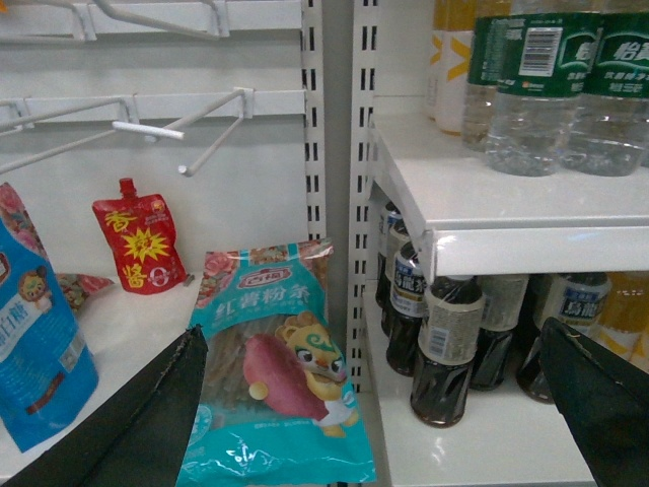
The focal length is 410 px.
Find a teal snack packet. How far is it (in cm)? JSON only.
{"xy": [273, 386], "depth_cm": 39.6}
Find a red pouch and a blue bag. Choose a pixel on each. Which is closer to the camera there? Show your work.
Red pouch: pixel (137, 244), depth ~ 57.8 cm
Blue bag: pixel (35, 345), depth ~ 38.7 cm
Depths: 38.7 < 57.8
Closer to the camera: blue bag
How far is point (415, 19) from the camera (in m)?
0.512
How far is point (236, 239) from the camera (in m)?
0.645
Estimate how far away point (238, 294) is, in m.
0.545
